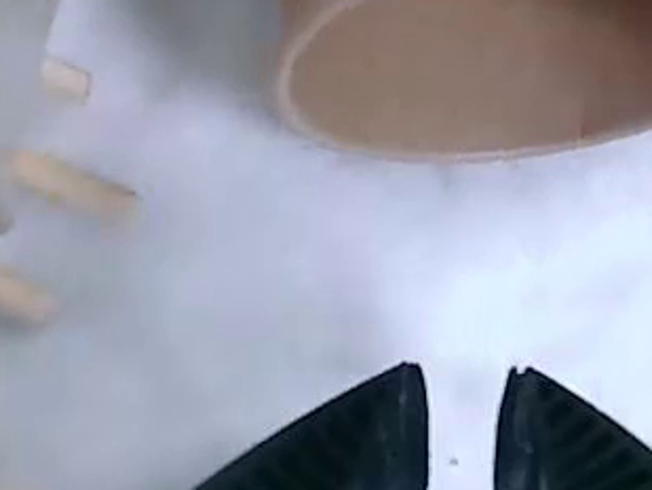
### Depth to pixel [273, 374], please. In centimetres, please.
Looks like 16.4 centimetres.

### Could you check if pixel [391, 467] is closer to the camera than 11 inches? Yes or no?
Yes

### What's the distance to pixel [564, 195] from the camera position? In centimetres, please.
Close to 18.0 centimetres.

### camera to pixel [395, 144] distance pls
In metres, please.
The depth is 0.156 metres.

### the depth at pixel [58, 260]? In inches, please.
Depth: 6.3 inches.

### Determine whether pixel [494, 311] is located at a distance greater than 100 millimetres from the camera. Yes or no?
Yes

